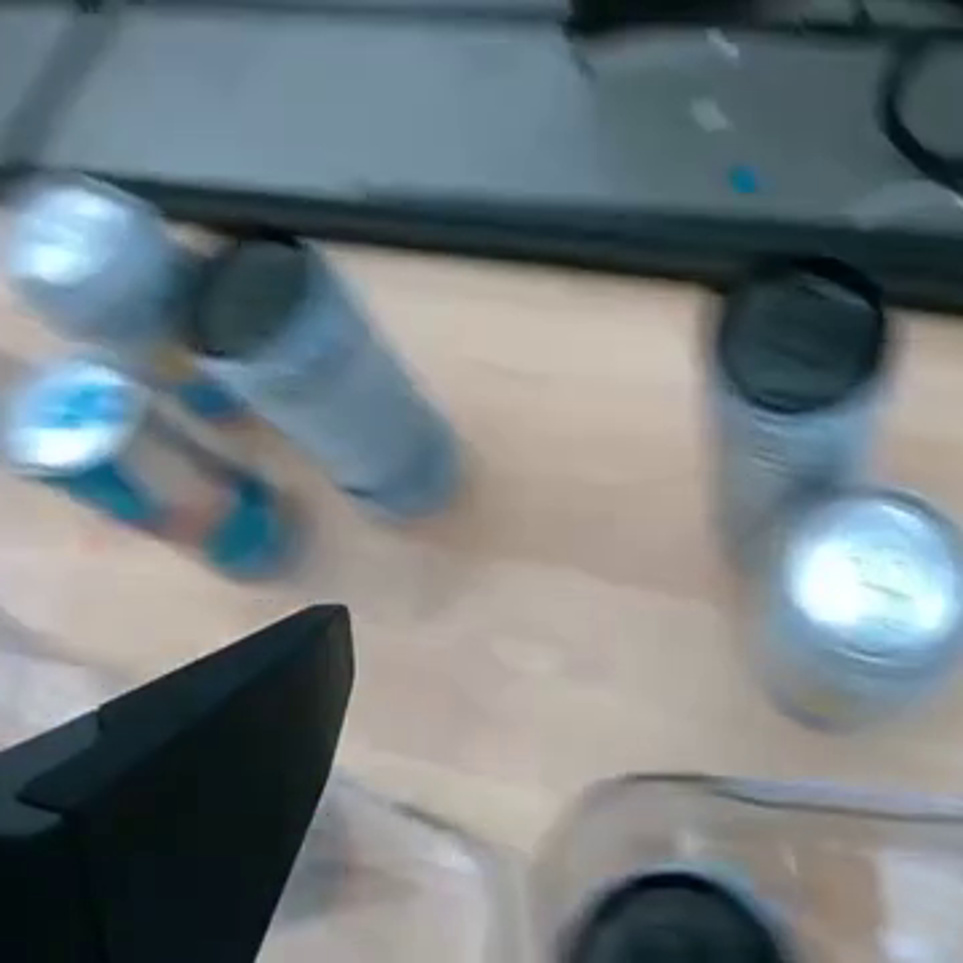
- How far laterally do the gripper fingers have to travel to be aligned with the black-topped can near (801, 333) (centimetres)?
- right: 5.0 centimetres
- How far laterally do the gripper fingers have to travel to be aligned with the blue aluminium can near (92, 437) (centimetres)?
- left: 18.8 centimetres
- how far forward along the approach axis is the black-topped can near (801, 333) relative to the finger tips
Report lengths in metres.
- about 0.153 metres
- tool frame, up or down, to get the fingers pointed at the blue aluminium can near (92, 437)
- down
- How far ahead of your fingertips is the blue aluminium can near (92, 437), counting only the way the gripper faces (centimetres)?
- about 19.7 centimetres
